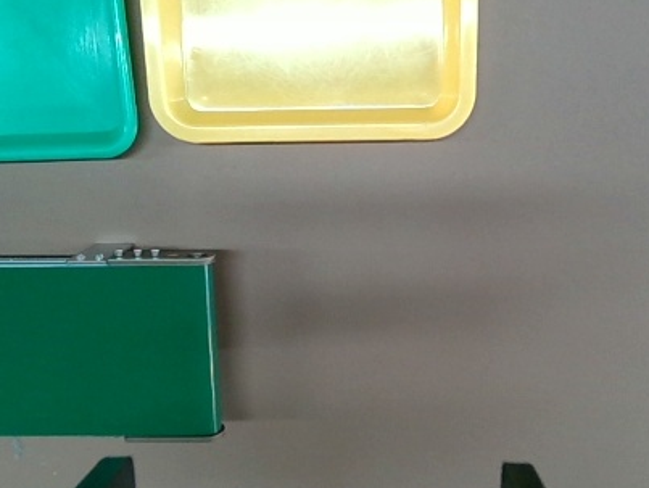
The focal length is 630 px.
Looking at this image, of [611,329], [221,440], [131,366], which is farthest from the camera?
[221,440]

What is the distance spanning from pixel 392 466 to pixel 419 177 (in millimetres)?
281

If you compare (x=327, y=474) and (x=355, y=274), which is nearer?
(x=355, y=274)

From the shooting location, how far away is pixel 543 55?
0.511 meters

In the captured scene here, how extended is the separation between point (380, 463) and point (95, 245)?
13.19 inches

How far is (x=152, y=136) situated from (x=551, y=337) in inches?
15.74

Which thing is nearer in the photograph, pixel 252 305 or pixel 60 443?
pixel 252 305

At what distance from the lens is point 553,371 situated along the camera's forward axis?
0.571 metres

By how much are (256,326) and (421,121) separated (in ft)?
0.770

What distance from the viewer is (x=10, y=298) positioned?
20.12 inches

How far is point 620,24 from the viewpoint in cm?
50.2

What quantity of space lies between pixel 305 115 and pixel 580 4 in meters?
0.246

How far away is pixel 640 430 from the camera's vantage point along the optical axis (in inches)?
22.84

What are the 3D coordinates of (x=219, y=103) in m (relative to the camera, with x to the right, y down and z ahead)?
(-0.088, -0.119, 0.536)

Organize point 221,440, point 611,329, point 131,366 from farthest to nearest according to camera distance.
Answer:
point 221,440, point 611,329, point 131,366

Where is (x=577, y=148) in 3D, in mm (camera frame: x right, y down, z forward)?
(219, -82, 526)

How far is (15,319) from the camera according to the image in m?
0.515

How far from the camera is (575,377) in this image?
57.1cm

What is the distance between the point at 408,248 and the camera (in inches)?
21.77

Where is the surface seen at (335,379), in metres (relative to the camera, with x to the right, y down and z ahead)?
(0.011, 0.127, 0.583)

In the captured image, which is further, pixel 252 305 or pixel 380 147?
pixel 252 305

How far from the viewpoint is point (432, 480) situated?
60.2 centimetres

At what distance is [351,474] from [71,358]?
28.0cm
